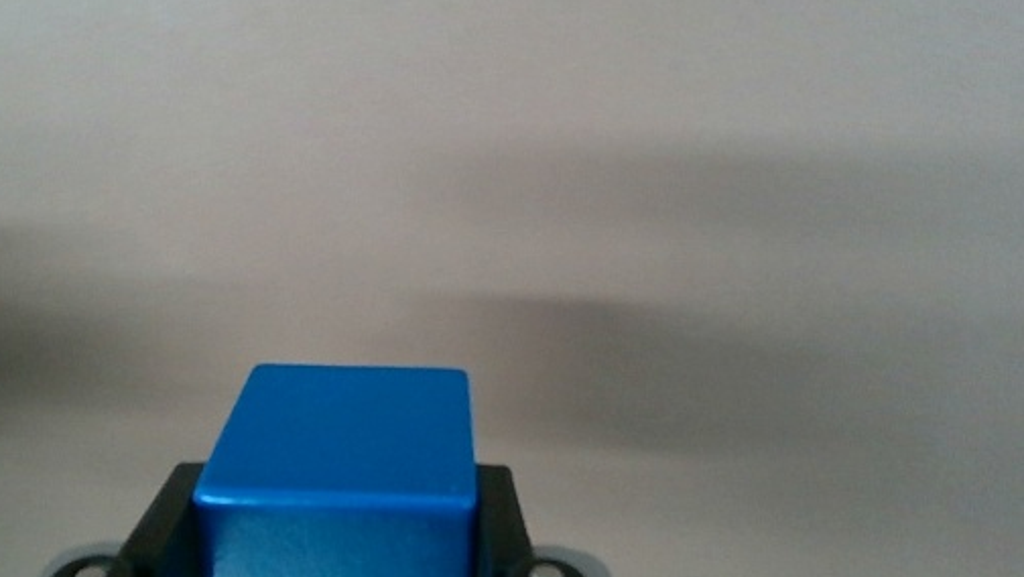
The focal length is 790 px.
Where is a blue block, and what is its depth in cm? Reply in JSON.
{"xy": [338, 482], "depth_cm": 13.4}
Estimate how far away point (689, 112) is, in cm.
29.4
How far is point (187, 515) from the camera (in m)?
0.137
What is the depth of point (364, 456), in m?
0.141
